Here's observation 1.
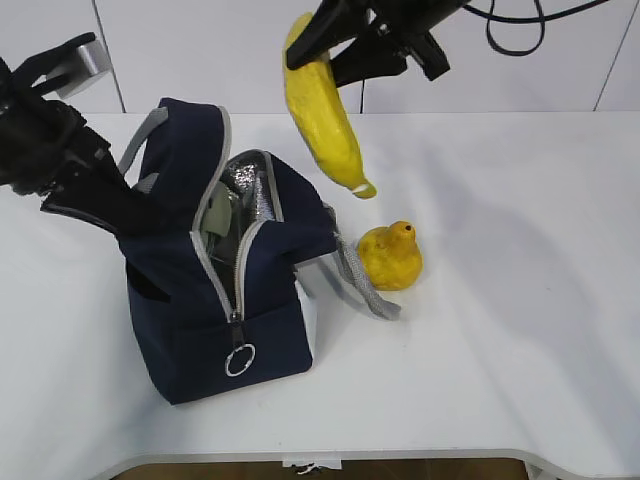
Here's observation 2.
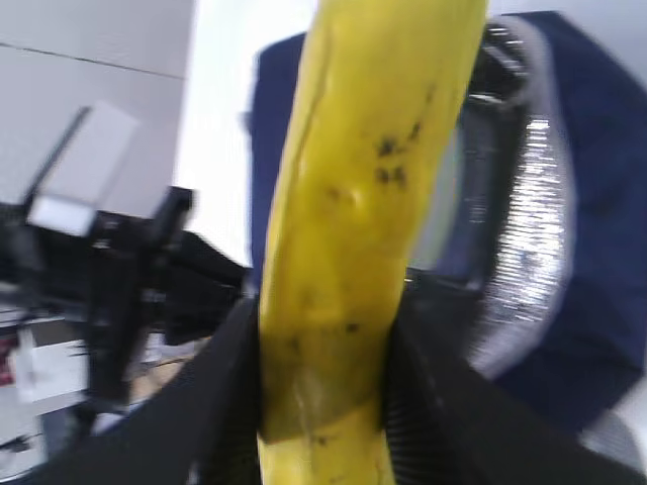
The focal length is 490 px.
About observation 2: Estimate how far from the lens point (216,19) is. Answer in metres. around 0.636 m
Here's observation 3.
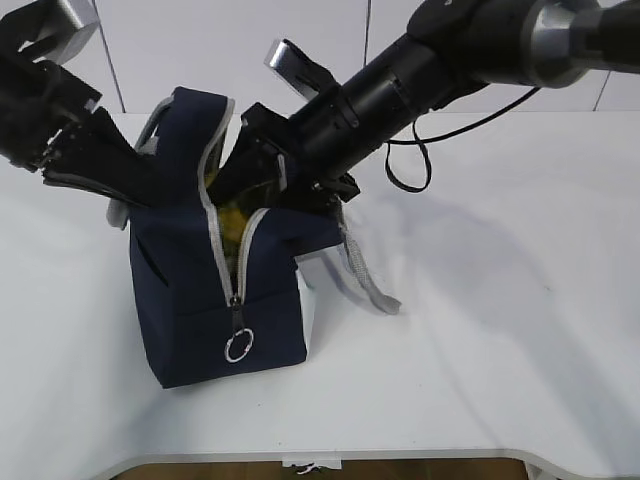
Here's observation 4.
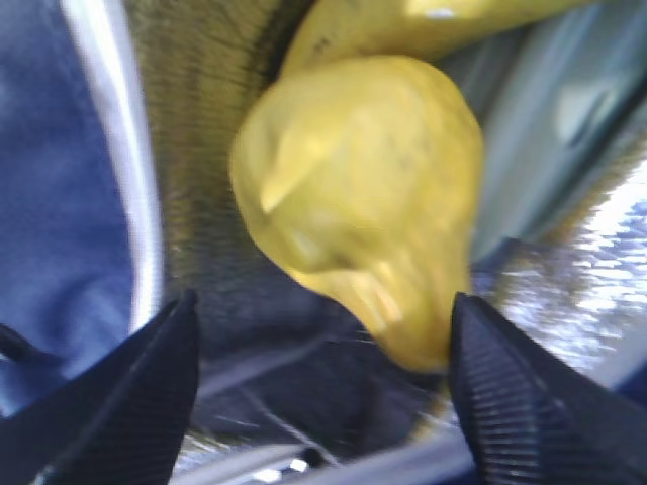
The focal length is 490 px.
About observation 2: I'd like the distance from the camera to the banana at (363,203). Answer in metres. around 0.086 m
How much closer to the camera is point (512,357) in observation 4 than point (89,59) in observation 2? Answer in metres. 0.674 m
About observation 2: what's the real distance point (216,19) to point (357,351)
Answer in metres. around 0.631 m
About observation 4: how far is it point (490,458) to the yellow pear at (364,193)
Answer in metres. around 0.059 m
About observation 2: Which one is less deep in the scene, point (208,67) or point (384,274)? point (384,274)
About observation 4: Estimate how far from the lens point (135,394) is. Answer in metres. around 0.084 m
